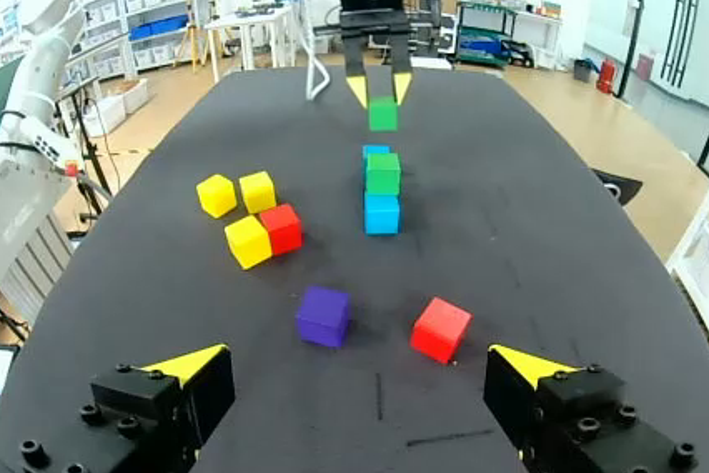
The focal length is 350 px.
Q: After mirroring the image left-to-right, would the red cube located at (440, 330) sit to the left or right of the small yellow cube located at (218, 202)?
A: left
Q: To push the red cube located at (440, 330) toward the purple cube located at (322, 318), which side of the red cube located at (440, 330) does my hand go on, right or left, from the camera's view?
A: right
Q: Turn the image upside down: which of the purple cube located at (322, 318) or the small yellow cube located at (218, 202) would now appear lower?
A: the small yellow cube
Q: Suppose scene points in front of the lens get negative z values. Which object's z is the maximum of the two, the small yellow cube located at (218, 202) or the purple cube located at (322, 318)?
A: the purple cube
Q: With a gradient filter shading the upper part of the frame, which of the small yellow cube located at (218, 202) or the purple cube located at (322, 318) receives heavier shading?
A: the small yellow cube
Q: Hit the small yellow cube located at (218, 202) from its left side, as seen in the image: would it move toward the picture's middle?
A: yes
